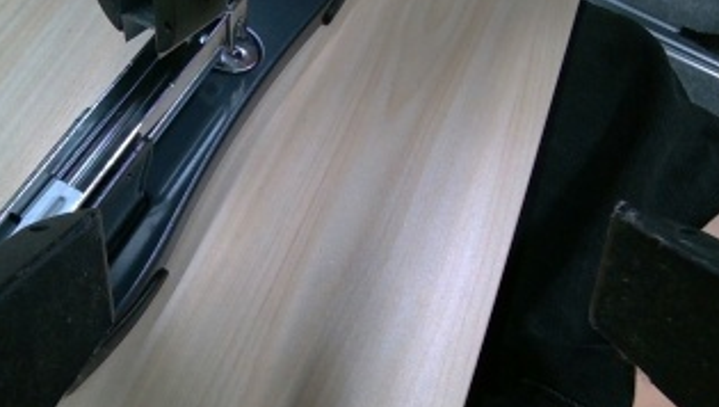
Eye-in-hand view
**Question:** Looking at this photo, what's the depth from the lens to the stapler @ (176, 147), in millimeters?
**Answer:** 172 mm

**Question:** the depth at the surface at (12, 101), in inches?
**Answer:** 7.1 in

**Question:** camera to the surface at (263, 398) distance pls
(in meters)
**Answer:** 0.161 m

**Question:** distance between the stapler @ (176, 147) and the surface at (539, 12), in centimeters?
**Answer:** 18.8 cm

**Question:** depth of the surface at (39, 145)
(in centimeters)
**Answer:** 17.7 cm

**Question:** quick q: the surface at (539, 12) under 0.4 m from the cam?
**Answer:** yes

